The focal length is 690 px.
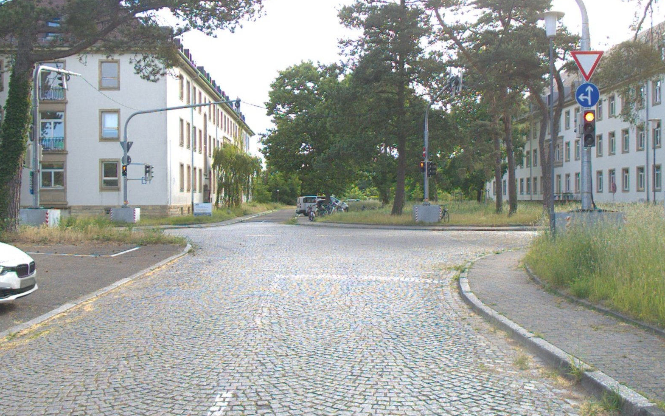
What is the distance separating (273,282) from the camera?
41.9 feet

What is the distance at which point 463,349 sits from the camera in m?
7.27

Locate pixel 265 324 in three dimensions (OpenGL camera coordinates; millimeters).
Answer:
(-841, -1389, -8566)

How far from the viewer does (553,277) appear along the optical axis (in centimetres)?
1146

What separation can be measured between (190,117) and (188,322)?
51812 millimetres

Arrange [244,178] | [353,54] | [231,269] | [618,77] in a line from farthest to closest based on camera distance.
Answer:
[244,178]
[353,54]
[618,77]
[231,269]

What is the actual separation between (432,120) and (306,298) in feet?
105

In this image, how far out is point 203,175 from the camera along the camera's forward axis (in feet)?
214

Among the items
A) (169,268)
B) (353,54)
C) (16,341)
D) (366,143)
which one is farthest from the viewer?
(353,54)

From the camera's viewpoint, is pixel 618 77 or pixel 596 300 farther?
pixel 618 77

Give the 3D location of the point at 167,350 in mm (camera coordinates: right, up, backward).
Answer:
(-1704, -1405, -7082)

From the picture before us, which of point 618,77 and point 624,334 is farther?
point 618,77

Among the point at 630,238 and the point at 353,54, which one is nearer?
the point at 630,238

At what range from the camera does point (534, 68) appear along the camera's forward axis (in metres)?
35.4

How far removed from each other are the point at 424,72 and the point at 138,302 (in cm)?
3156

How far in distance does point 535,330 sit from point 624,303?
4.92 feet

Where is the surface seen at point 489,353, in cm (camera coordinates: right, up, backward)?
(164, -145, -720)

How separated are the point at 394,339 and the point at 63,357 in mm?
3492

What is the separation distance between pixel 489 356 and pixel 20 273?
6527mm

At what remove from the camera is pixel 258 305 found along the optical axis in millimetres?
10013

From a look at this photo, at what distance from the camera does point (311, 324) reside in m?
8.52

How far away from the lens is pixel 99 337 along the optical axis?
25.9 feet

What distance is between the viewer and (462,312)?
984 centimetres
